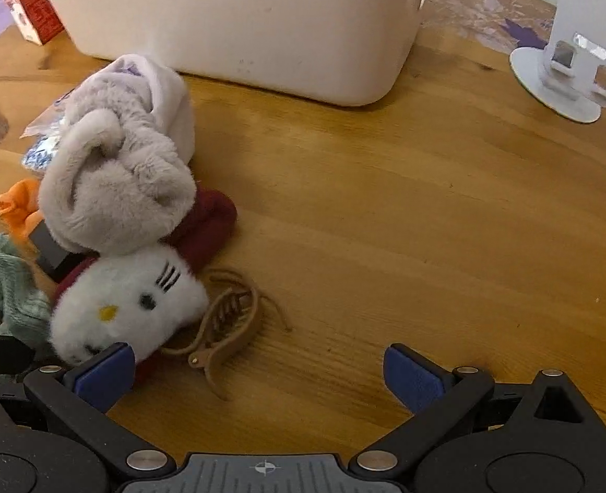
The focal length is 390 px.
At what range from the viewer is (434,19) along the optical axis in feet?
0.995

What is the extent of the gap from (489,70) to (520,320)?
8.15 inches

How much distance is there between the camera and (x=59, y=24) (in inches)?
11.56

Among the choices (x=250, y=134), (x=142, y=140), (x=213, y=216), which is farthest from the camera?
(x=250, y=134)

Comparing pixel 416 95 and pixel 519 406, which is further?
pixel 416 95

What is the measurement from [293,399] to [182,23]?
0.721 ft

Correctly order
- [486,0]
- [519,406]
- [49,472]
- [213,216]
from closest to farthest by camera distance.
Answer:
[49,472]
[519,406]
[213,216]
[486,0]

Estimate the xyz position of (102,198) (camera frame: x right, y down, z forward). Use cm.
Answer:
(-7.4, -1.8, 13.0)

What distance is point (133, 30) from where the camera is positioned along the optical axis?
8.73 inches

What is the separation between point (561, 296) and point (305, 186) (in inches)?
6.51

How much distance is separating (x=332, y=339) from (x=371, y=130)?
0.132 metres

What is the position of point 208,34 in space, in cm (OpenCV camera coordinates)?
(-5.5, -12.9, 20.5)

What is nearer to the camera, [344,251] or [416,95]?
[344,251]

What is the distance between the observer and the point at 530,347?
0.177 m

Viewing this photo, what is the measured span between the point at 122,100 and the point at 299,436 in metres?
0.166

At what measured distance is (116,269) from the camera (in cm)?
14.1

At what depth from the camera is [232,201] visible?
192 millimetres

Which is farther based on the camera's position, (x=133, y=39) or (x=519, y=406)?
(x=133, y=39)

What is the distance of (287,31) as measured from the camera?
0.182 meters

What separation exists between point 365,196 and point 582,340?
0.156 metres

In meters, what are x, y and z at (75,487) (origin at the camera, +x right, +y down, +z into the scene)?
(-0.033, 0.036, 0.042)

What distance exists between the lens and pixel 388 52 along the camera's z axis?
19.6cm

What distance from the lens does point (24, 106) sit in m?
0.250
